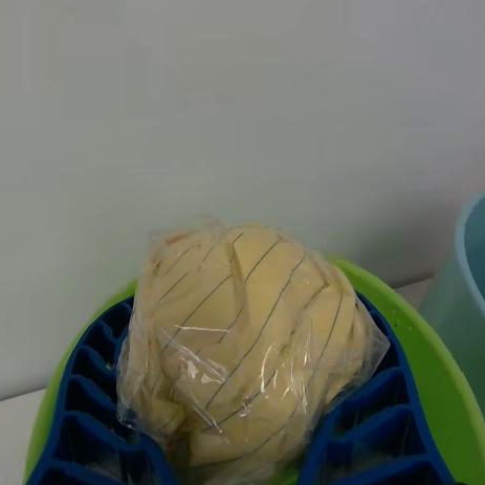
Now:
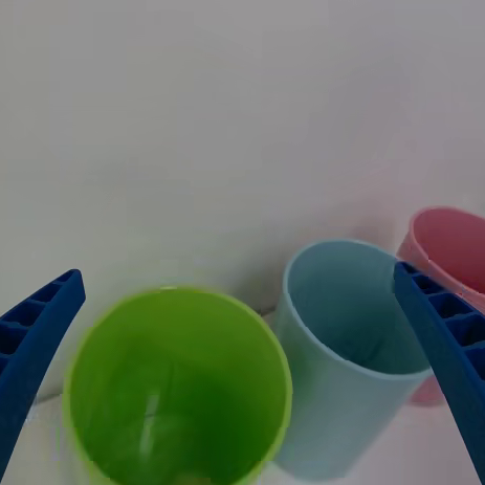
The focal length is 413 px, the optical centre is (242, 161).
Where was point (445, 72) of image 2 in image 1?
out of view
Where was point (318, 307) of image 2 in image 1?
out of view
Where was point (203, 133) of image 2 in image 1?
[313, 0]
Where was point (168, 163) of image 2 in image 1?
[254, 53]
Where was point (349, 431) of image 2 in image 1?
out of view
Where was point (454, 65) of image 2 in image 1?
out of view
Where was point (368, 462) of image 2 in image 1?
out of view
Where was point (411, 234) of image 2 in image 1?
out of view
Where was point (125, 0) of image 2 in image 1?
out of view
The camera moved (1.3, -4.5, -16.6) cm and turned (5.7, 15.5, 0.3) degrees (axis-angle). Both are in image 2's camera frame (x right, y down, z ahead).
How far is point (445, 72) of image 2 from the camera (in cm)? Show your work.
Match in image 1: out of view, so can't triangulate
Depth ≈ 55.9 cm
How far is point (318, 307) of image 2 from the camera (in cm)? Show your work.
Match in image 1: out of view, so can't triangulate
Depth ≈ 50.8 cm
